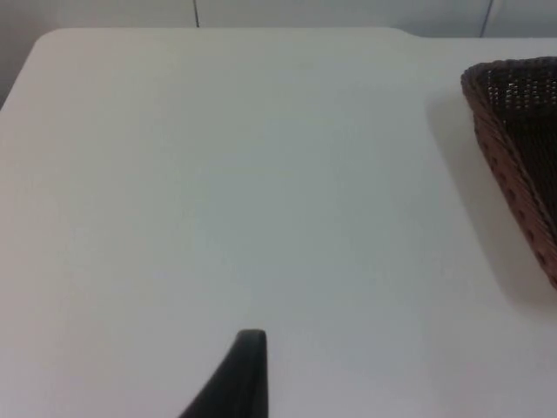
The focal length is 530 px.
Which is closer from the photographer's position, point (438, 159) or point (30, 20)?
point (438, 159)

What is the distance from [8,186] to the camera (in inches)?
21.19

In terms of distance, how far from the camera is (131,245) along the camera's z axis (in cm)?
49.3

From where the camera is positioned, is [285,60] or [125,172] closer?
[125,172]

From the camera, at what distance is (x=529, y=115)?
1.964 ft

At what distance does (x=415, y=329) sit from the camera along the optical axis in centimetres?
44.0

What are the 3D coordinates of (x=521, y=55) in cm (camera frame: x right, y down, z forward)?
(31.4, -21.3, 70.5)

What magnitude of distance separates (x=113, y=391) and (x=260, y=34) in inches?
20.15

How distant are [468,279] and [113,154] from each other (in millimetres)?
378

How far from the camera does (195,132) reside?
1.959 ft

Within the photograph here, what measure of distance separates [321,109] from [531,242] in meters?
0.273

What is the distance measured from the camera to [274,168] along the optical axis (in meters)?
0.562

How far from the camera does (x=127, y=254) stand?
0.486 meters

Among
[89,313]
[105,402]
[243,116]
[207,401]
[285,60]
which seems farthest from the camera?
[285,60]

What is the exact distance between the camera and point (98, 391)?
0.403 metres

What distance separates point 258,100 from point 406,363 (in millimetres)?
356

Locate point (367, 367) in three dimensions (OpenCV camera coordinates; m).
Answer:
(0.067, 0.116, 0.418)

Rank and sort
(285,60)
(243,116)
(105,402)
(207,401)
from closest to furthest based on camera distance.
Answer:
(207,401)
(105,402)
(243,116)
(285,60)

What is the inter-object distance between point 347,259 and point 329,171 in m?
0.114

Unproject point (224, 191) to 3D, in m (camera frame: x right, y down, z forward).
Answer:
(-0.058, -0.028, 0.539)

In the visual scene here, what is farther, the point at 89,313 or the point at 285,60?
the point at 285,60

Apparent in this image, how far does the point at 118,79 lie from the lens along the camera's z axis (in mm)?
659

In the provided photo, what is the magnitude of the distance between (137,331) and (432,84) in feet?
1.500
